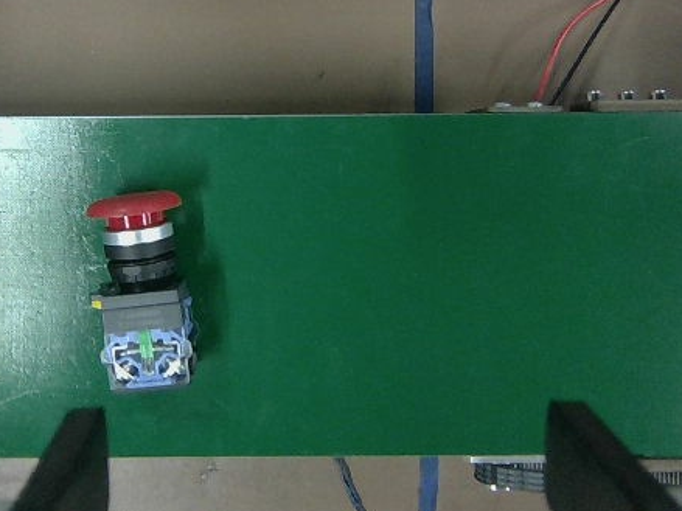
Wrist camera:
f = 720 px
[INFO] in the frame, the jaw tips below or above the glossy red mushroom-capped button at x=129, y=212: Below.
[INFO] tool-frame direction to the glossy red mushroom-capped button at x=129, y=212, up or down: Up.
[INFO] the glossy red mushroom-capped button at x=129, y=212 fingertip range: 15.7 centimeters.
